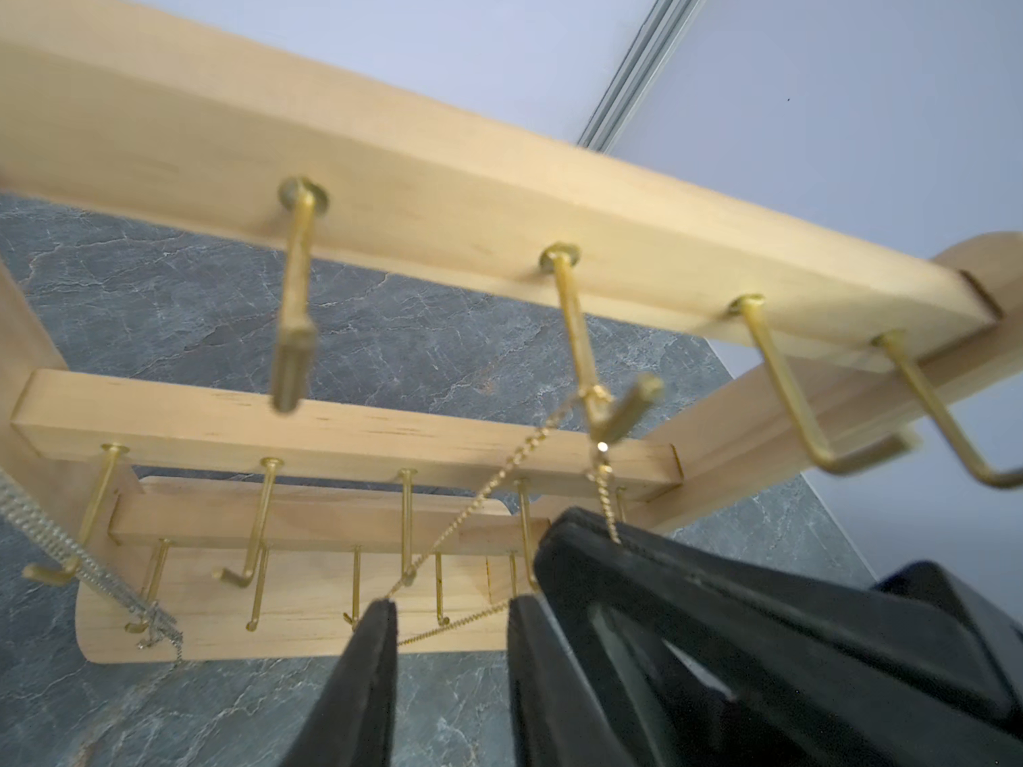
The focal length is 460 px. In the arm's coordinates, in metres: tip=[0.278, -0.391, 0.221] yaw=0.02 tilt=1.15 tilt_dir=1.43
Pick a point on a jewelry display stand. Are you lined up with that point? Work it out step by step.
Jewelry display stand: pixel (422, 198)
Going straight down, the gripper lands at: (320, 692)
Offset right in the image ≈ -0.025 m, after correcting for the viewing angle (in raw pixels, the point is right of the landing spot)
Offset up in the image ≈ 0.042 m
Image right, in the arm's axes = (cos(yaw), sin(yaw)) = (cos(0.02), sin(0.02)) = (1.000, 0.020)
Image up, in the arm's axes = (-sin(yaw), cos(yaw)) = (-0.020, 1.000)
Move = offset right × image right + offset up × image up = -0.025 × (1.000, 0.020) + 0.042 × (-0.020, 1.000) = (-0.026, 0.042) m
Target = tip + move = (0.278, -0.391) + (-0.026, 0.042) = (0.252, -0.349) m
Length of the move = √((-0.026)² + 0.042²) = 0.049 m
Lined up (within 0.02 m)? 0.049 ≥ 0.02, so no
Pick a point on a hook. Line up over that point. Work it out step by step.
Hook: pixel (576, 331)
Going straight down, the gripper lands at: (320, 692)
Offset right in the image ≈ 0.000 m
Offset up in the image ≈ 0.026 m
Image right, in the arm's axes = (cos(yaw), sin(yaw)) = (cos(0.02), sin(0.02)) = (1.000, 0.020)
Image up, in the arm's axes = (-sin(yaw), cos(yaw)) = (-0.020, 1.000)
Move = offset right × image right + offset up × image up = 0.000 × (1.000, 0.020) + 0.026 × (-0.020, 1.000) = (-0.001, 0.026) m
Target = tip + move = (0.278, -0.391) + (-0.001, 0.026) = (0.277, -0.365) m
Length of the move = √((-0.001)² + 0.026²) = 0.026 m
Lined up to begin with (within 0.02 m)? 0.026 ≥ 0.02, so no
